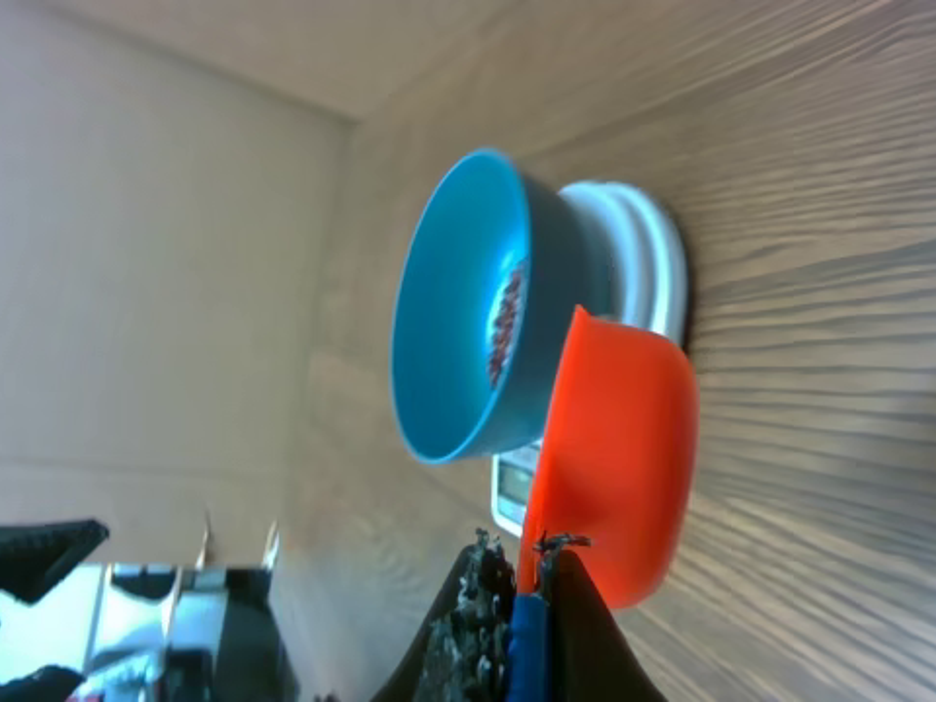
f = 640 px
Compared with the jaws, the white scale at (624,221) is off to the right.
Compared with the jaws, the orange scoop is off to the right.
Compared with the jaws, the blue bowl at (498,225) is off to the left.
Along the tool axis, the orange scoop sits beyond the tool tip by 27 millimeters.
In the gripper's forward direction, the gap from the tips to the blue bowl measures 319 millimeters.
